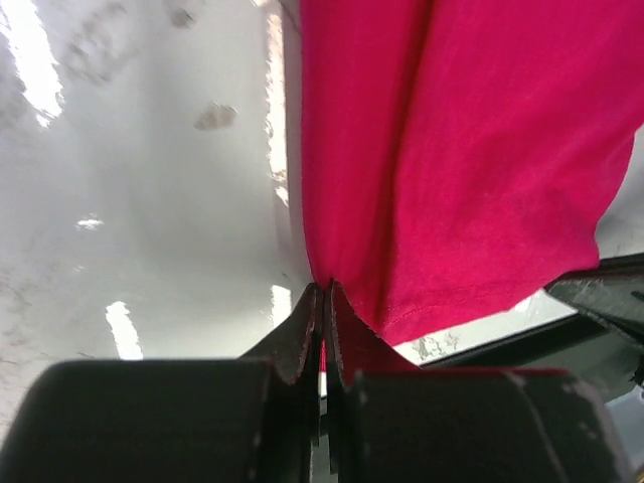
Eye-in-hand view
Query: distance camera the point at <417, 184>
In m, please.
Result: About 0.139 meters from the camera.
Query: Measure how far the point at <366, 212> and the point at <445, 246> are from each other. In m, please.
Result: That's roughly 0.040 meters.
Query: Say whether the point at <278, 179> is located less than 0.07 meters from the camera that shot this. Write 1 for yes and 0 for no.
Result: 0
